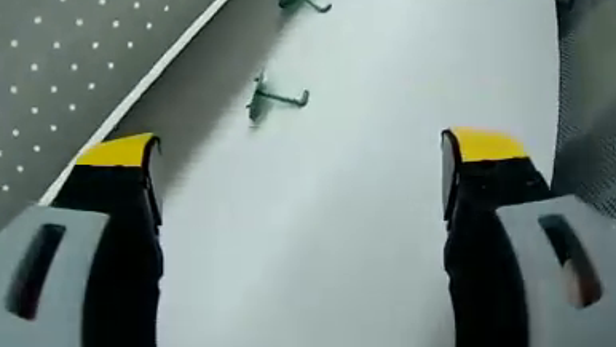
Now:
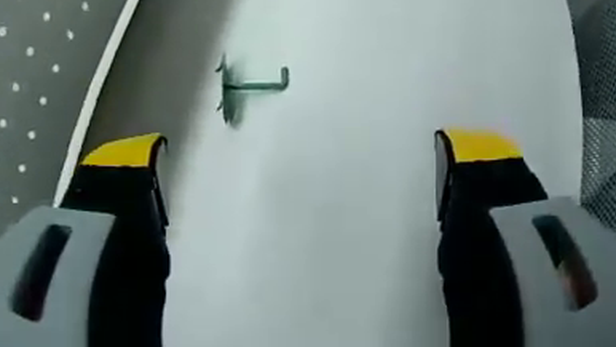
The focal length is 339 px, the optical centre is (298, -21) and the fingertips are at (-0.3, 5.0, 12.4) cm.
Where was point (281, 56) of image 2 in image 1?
[307, 83]
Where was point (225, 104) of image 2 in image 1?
[253, 106]
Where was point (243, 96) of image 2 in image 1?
[269, 104]
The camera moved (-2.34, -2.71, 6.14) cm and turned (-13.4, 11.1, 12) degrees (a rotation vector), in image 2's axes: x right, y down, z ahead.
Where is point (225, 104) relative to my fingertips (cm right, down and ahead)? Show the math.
Match in image 1: (253, 106)
Lens distortion: small
Without the rotation = (253, 106) rotated by (13.4, -11.1, -12) degrees = (208, 38)
Parallax in y = 38 - 104 = -66 px
Pixels from centre = 38 - (-21) = 59 px
Depth = (focal length * move down - pixels from centre * move ahead) / parallax = (339 * (-2.71) - 59 * 6.14) / (-66) = (-918.69 - 362.26) / (-66) = -1280.95 / (-66) = 19.4 cm
Right of the camera ~ -4.4 cm
Down from the camera ~ 7.7 cm
Offset = (right, down, depth) - fingertips = (-4.4, 7.7, 19.4) - (-0.3, 5.0, 12.4) = (-4.1, 2.7, 7.0) cm
Between the fingers? no
